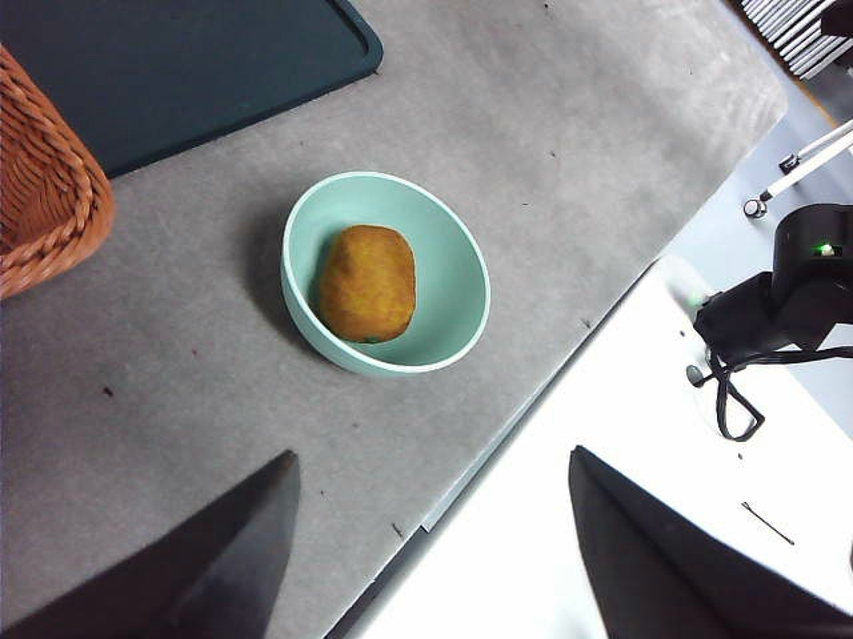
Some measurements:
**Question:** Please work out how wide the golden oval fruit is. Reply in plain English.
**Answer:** Close to 2.1 inches.

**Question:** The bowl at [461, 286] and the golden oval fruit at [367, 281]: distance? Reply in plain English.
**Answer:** My estimate is 2.6 inches.

